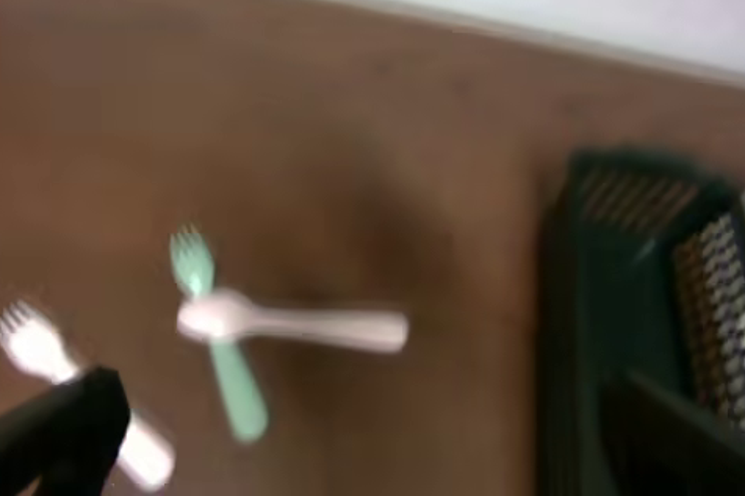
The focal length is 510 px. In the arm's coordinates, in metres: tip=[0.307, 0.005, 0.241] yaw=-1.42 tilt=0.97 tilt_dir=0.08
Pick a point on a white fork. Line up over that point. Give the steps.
White fork: at (30, 338)
Going straight down, the gripper lands at: (311, 465)
Error right in the image ≈ -0.189 m
Error up in the image ≈ 0.073 m
Image right, in the arm's axes = (cos(yaw), sin(yaw)) = (cos(-1.42), sin(-1.42)) = (0.150, -0.989)
Image up, in the arm's axes = (-sin(yaw), cos(yaw)) = (0.989, 0.150)
Move = error right * image right + error up * image up = -0.189 * (0.150, -0.989) + 0.073 * (0.989, 0.150) = (0.044, 0.198) m
New position = tip + move = (0.307, 0.005) + (0.044, 0.198) = (0.351, 0.203) m
Length of the move = sqrt(0.044^2 + 0.198^2) = 0.203 m
Lined up to begin with (within 0.02 m)? 0.203 >= 0.02, so no
